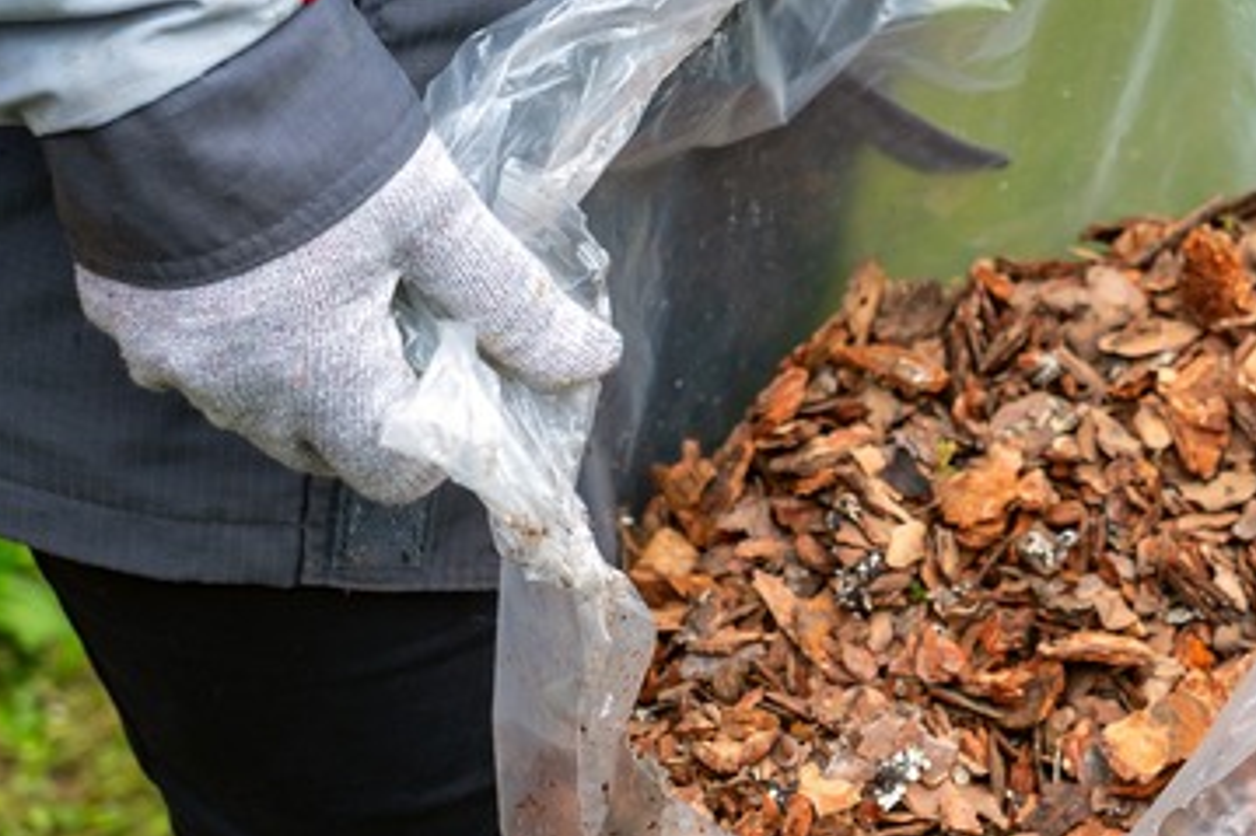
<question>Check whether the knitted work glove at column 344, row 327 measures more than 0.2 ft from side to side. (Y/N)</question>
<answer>Y</answer>
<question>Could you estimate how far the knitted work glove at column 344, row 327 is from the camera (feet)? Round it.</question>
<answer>Depth: 5 ft.</answer>
